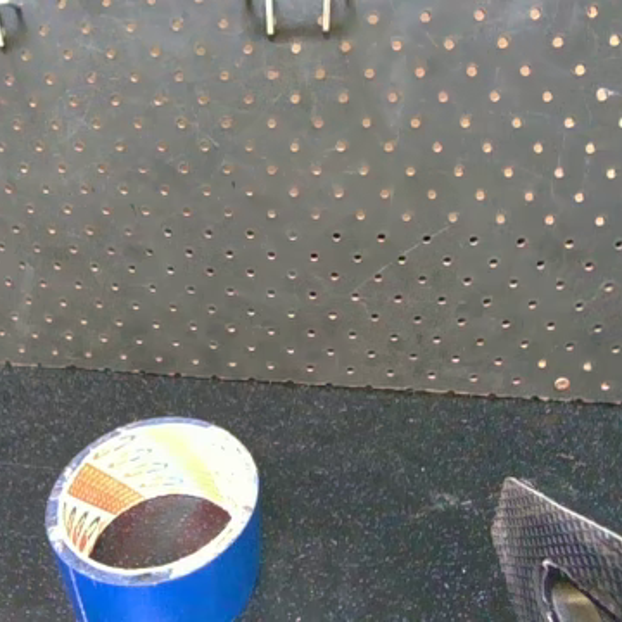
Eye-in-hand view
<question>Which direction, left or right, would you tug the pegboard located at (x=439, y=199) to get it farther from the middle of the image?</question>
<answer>right</answer>
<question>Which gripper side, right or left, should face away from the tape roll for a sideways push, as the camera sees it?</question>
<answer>right</answer>
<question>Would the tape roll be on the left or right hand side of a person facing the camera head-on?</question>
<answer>right</answer>
